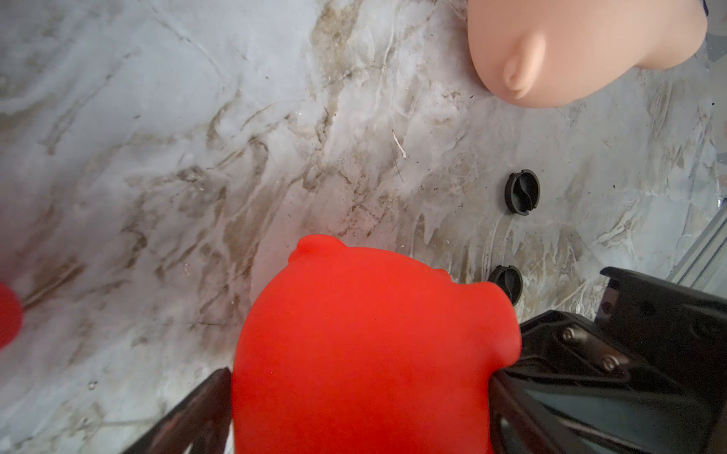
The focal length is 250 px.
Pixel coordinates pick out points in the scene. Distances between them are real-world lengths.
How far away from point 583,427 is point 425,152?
0.504ft

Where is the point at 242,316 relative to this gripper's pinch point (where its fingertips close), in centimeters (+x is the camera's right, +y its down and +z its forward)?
(-6.6, -0.8, 4.8)

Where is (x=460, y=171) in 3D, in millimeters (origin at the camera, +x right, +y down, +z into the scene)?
(78, -46, 195)

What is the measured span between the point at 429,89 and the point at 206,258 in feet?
0.57

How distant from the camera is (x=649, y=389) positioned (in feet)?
0.30

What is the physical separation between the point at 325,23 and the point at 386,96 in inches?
2.03

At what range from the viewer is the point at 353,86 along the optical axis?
15.8 cm

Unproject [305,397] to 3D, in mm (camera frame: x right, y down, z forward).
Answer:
(-15, 43, 74)

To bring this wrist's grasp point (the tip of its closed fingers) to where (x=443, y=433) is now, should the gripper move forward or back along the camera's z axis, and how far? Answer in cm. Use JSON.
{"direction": "back", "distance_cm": 2.0}

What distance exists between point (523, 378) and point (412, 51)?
0.18m

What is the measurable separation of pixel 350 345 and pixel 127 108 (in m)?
0.14

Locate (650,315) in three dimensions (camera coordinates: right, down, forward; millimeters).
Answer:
(130, 33, 114)

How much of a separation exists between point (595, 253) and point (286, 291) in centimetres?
33.3

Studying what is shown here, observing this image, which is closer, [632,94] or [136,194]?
[136,194]

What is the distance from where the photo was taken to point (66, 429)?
11.8 cm

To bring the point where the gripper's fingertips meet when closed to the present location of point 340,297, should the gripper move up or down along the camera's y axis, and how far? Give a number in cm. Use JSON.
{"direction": "up", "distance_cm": 3.2}

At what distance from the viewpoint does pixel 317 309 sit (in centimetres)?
8.1

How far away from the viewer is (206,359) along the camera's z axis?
13.8 cm

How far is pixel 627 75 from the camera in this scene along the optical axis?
270 millimetres

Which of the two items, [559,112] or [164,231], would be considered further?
[559,112]

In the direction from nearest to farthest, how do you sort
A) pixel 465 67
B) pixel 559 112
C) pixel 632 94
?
1. pixel 465 67
2. pixel 559 112
3. pixel 632 94

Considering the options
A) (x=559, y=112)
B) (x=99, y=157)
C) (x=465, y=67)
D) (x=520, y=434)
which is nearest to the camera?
(x=520, y=434)

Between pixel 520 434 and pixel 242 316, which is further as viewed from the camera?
pixel 242 316

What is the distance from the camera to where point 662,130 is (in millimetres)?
305

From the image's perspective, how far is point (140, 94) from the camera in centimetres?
11.9

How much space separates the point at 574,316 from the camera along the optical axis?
137 mm

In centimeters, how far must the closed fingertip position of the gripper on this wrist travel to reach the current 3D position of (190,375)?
10.0
